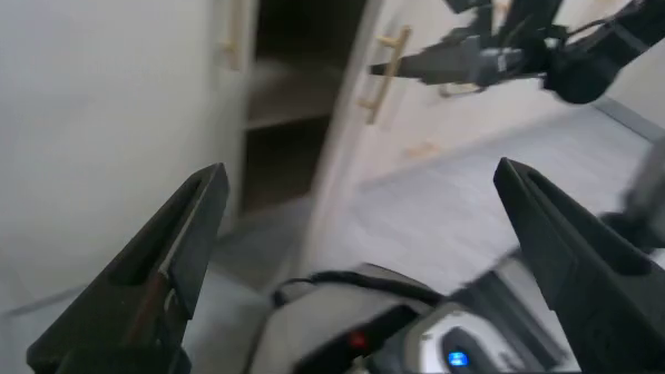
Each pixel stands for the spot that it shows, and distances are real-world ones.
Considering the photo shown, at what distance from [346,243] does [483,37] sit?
2.387ft

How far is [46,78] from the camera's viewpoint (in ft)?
1.334

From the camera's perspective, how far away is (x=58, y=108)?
17.22 inches

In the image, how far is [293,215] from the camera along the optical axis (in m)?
1.016

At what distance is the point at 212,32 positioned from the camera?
0.478 meters

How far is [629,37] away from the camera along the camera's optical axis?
396mm

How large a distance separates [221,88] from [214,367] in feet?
1.828

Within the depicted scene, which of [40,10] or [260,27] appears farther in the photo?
[260,27]

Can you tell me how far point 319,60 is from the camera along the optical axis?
87.3 cm

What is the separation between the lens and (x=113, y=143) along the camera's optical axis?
51.0cm

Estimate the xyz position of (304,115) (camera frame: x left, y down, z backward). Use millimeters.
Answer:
(54, -138, -699)

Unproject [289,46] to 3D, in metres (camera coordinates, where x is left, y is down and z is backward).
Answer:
(0.105, -0.340, -0.876)

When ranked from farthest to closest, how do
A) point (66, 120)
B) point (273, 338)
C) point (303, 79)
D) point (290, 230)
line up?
point (290, 230) → point (303, 79) → point (273, 338) → point (66, 120)

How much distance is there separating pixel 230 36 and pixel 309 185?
19.04 inches

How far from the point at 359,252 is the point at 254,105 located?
0.548 meters

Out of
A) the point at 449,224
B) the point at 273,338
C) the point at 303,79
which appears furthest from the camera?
the point at 449,224

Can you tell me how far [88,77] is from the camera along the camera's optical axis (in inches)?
16.98

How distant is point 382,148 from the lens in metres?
1.066

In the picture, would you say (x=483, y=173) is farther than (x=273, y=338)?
Yes

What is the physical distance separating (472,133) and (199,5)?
115.8 cm

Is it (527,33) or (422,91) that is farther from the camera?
(422,91)

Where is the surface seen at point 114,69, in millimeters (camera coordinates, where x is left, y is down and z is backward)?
(266, -143, -441)

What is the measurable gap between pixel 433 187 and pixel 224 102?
2.979 ft
